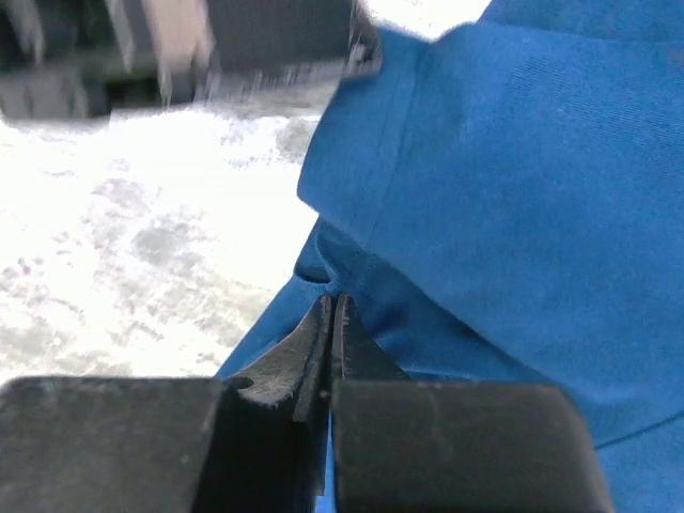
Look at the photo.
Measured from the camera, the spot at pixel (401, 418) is 0.032 m away.
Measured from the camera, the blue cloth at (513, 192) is 0.138 m away.
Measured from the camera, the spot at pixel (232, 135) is 0.164 m away.
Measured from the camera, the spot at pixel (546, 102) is 0.131 m away.
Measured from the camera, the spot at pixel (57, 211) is 0.183 m away.
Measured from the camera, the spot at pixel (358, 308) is 0.162 m away.
